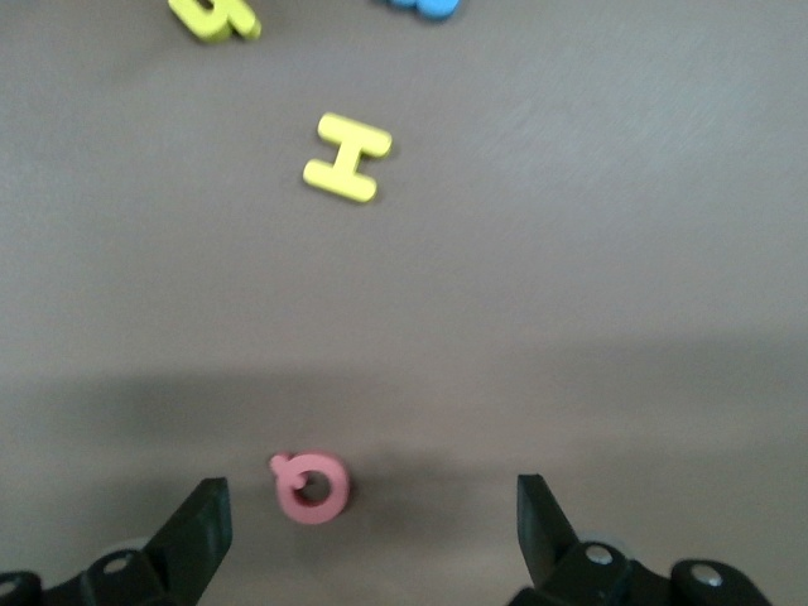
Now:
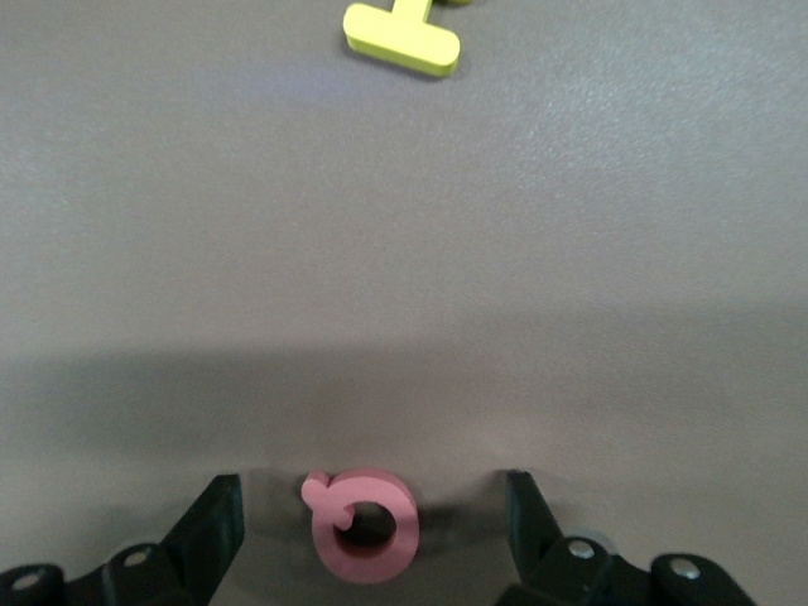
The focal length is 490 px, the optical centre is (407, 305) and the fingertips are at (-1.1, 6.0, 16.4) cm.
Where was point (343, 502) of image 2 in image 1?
[298, 471]
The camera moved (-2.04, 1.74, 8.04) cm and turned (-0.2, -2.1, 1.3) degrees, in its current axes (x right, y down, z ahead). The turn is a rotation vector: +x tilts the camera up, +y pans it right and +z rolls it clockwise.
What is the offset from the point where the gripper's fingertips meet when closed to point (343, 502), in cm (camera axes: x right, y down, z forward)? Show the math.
In image 1: (298, 471)
Lens distortion: small
Without the rotation = (298, 471) rotated by (0.2, 2.1, -1.3) degrees = (321, 470)
Disparity in y = 470 - 502 = -32 px
Pixels from centre = 470 - 305 = 165 px
Depth = (focal length * move down - pixels from centre * move ahead) / disparity = (490 * 1.74 - 165 * 8.04) / (-32) = (852.6 - 1326.6) / (-32) = -474 / (-32) = 14.8 cm
Right of the camera = (x - centre x) * depth / focal length = (343 - 407) * 14.8 / 490 = -1.9 cm
Down from the camera = (y - centre y) * depth / focal length = (502 - 305) * 14.8 / 490 = 6.0 cm
From the fingertips = (right, down, depth) - fingertips = (-1.9, 6.0, 14.8) - (-1.1, 6.0, 16.4) = (-0.8, 0.0, -1.6) cm
Is that point where the fingertips would close? yes
